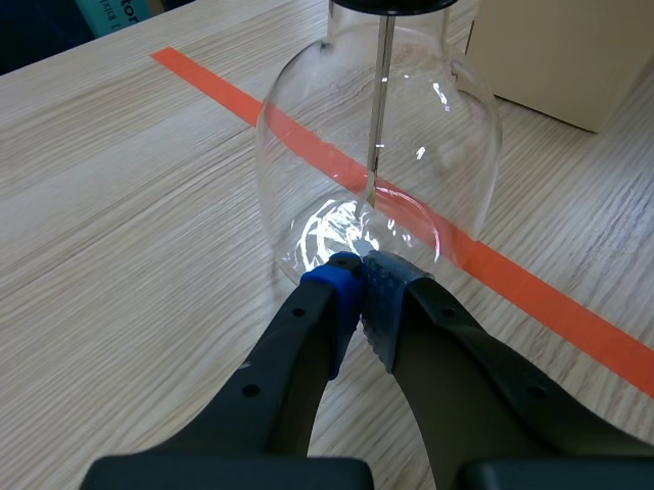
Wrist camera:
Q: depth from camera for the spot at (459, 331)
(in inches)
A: ~3.3 inches.
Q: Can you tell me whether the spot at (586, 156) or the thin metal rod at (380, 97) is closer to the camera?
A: The thin metal rod at (380, 97).
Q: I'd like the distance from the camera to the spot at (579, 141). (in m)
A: ~0.239 meters.
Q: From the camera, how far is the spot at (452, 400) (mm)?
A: ~83 millimeters.
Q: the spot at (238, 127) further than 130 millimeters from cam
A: Yes.
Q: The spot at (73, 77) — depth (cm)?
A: ~30.4 centimeters.
